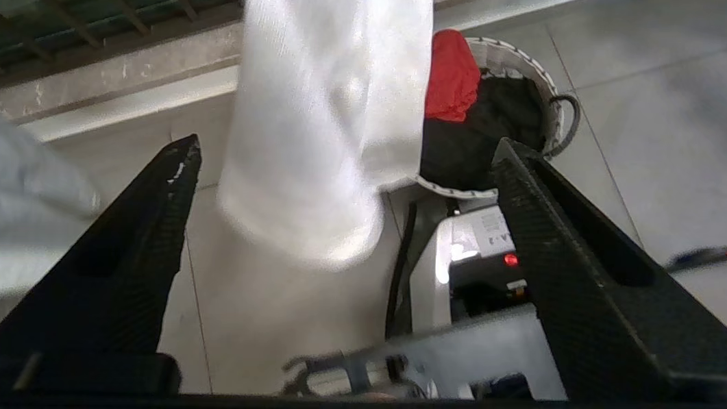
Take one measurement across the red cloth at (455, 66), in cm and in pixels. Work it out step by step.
Physical size ≈ 18.8 cm
Edges: (449, 121), (459, 32)
Apparent size = sqrt((459 - 449)^2 + (121 - 32)^2) = 90 px
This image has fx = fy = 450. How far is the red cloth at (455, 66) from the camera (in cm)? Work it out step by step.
Depth = focal length * physical size / apparent size = 450 * 18.8 / 90 = 94.0 cm
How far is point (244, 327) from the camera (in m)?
1.184
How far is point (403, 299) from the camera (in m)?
0.989
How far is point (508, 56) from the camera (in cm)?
96.0
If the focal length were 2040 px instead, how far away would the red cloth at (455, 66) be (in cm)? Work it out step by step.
Depth = focal length * physical size / apparent size = 2040 * 18.8 / 90 = 426.1 cm
